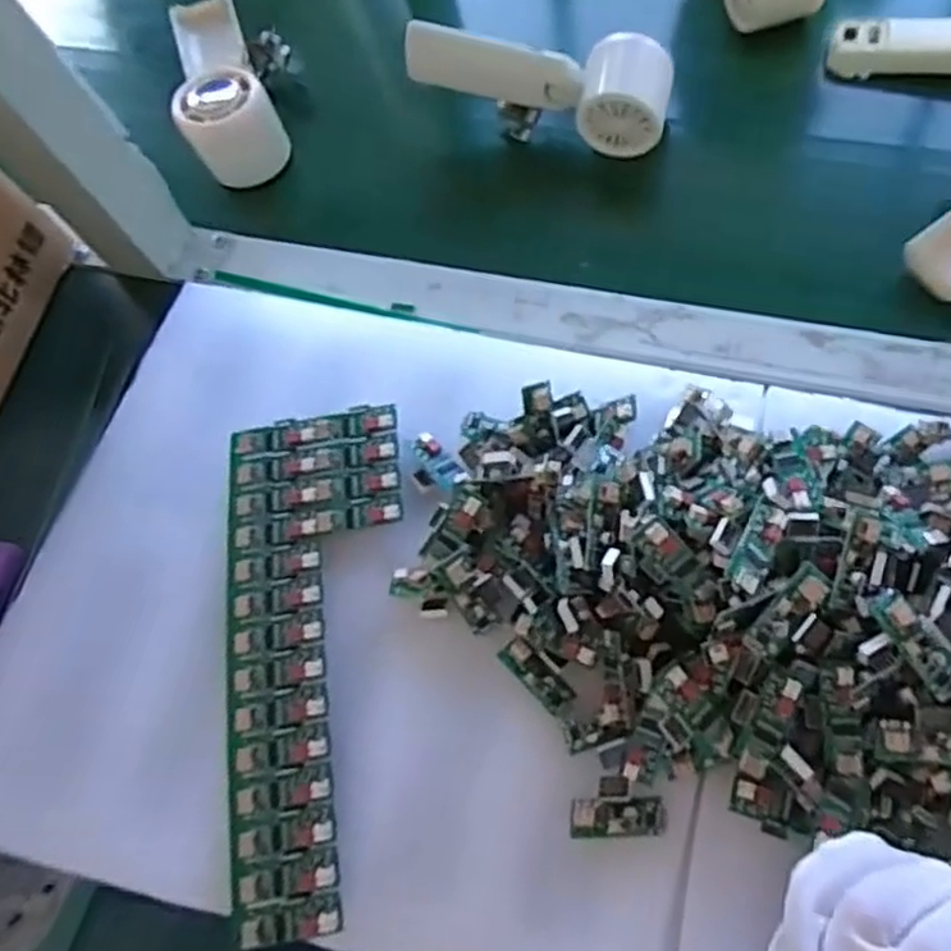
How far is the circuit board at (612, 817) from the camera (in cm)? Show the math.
Endpoints: (569, 819), (666, 815)
Actual span ≈ 3.9 cm
Span in pixels = sqrt((666 - 569)^2 + (819 - 815)^2) = 97 px
Focal length ≈ 810 px
Depth = focal length * actual span / span in pixels = 810 * 3.9 / 97 = 32.6 cm
